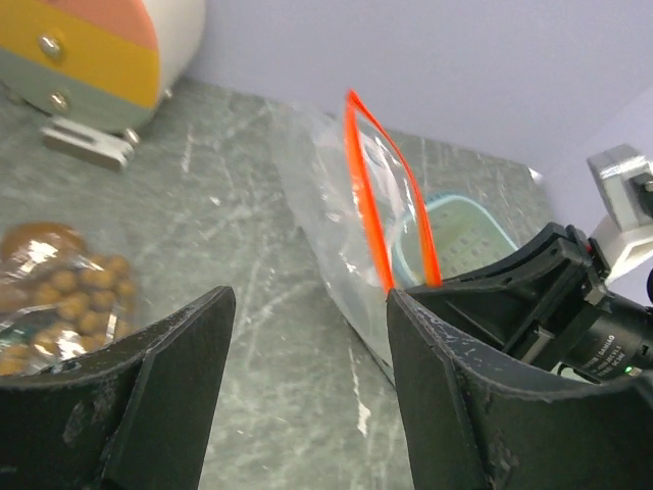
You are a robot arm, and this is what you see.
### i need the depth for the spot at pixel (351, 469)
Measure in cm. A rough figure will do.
The spot at pixel (351, 469) sits 45 centimetres from the camera.

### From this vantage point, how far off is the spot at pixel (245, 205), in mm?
In camera coordinates, the spot at pixel (245, 205) has a depth of 598 millimetres.

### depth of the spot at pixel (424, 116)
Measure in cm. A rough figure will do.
The range from the camera to the spot at pixel (424, 116) is 85 centimetres.

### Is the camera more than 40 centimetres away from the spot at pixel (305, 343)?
Yes.

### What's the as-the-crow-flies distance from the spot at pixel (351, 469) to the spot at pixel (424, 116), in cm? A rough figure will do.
A straight line from the spot at pixel (351, 469) to the spot at pixel (424, 116) would be 69 centimetres long.

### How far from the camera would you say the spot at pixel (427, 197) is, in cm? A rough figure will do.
The estimated depth of the spot at pixel (427, 197) from the camera is 78 centimetres.

